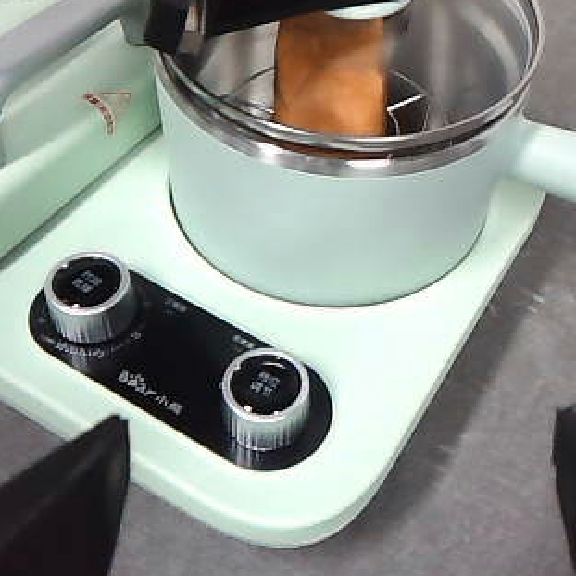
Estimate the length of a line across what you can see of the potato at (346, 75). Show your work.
Actual span ≈ 4.6 cm
Opposite edges: (277, 72), (388, 77)
Apparent span = √((388 - 277)² + (77 - 72)²) = 111 px
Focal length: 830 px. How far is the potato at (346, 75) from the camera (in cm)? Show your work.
Distance from the camera = focal length × actual span / apparent span = 830 × 4.6 / 111 = 34.4 cm
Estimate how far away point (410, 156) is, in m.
0.298
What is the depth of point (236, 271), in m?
0.358
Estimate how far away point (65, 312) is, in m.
0.323
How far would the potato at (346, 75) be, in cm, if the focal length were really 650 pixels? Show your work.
Distance from the camera = focal length × actual span / apparent span = 650 × 4.6 / 111 = 26.9 cm
